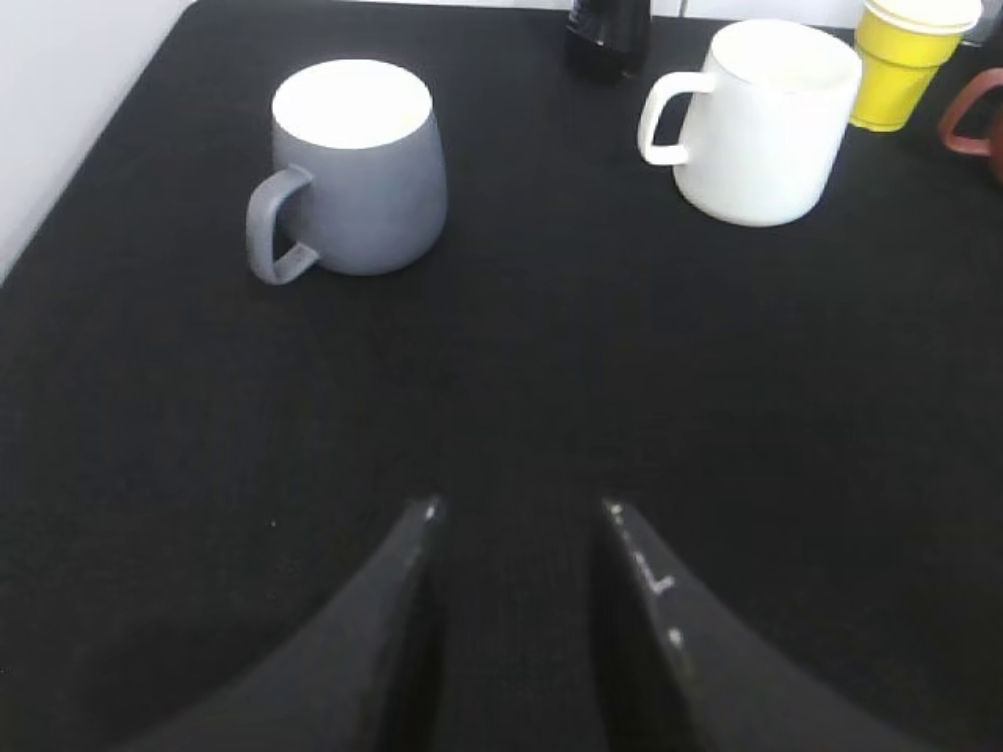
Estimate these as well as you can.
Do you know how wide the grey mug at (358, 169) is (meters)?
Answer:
0.088 m.
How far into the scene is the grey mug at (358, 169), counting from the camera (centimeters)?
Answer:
36.3 cm.
